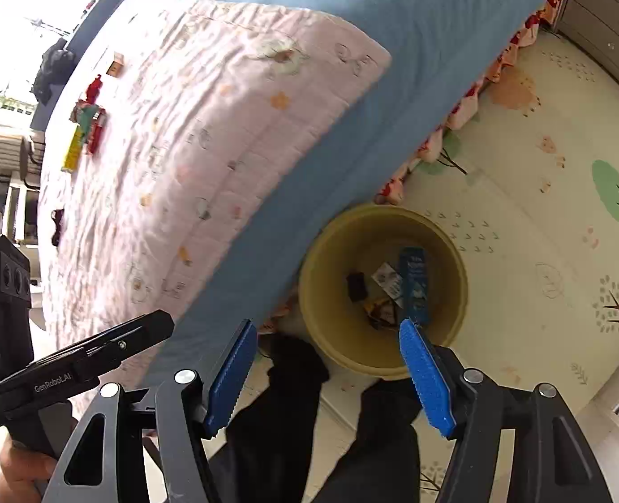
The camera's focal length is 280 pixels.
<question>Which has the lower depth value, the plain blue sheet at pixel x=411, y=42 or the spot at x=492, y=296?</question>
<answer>plain blue sheet at pixel x=411, y=42</answer>
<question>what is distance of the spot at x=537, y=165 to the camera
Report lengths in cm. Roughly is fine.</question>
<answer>51</answer>
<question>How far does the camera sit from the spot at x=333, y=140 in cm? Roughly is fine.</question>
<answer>29</answer>
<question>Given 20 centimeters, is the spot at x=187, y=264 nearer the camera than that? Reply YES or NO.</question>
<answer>NO.</answer>
